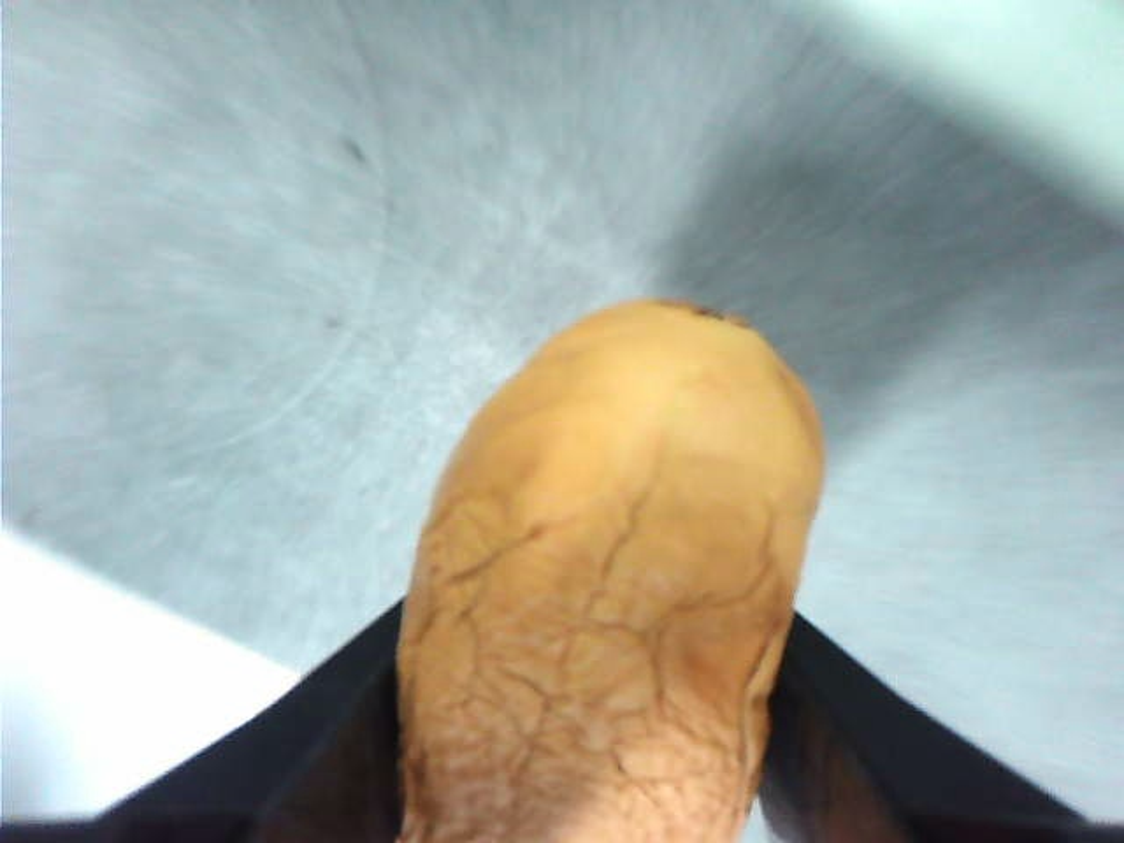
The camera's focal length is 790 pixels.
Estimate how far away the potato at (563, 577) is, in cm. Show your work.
True span ≈ 4.5 cm
Edges: (418, 547), (789, 625)
Span in pixels = √((789 − 418)² + (625 − 547)²) = 379 px
Distance from the camera = focal length × true span ÷ span in pixels = 790 × 4.5 ÷ 379 = 9.4 cm
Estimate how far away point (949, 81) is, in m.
0.15
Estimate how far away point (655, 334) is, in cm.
9.3
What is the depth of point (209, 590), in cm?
22.4
